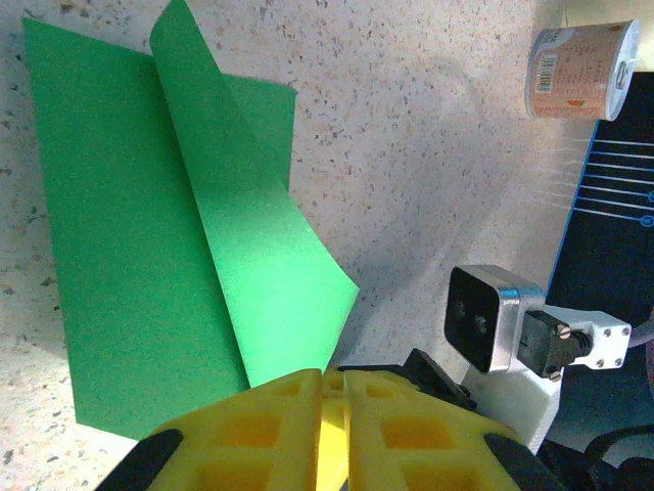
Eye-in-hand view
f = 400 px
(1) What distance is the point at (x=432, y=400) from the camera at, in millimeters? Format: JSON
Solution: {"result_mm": 74}
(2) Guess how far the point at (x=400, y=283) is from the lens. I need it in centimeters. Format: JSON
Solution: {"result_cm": 26.3}
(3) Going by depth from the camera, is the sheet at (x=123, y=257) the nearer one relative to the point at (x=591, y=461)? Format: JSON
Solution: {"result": true}
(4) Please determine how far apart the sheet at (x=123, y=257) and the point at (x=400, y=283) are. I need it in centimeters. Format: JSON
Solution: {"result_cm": 18.0}
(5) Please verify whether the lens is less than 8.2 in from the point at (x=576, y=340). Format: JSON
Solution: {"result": true}
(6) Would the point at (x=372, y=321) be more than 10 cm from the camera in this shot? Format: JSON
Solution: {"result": true}
